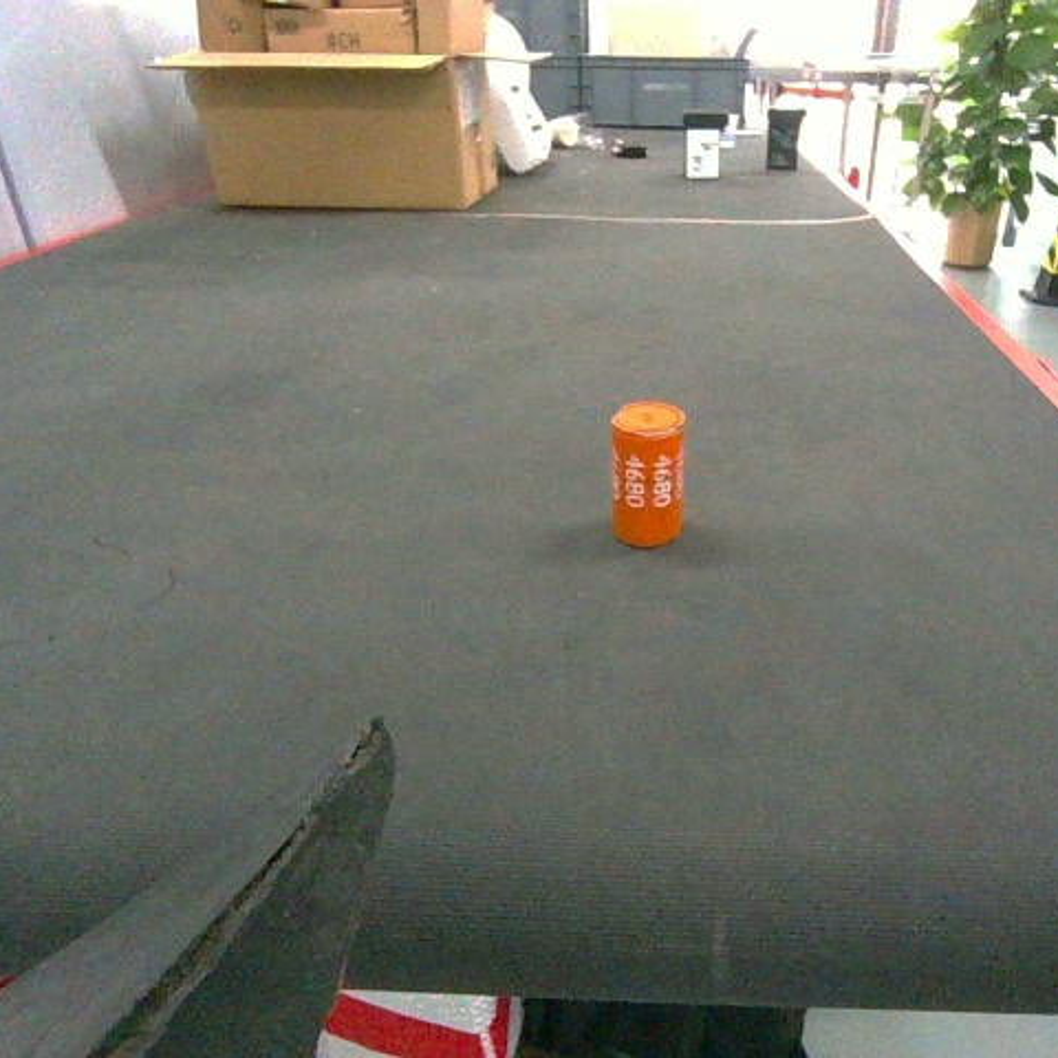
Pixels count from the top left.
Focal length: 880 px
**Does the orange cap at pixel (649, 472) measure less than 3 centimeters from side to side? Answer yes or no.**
No.

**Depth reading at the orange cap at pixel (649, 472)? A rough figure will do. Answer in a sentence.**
It's about 53 centimeters away.

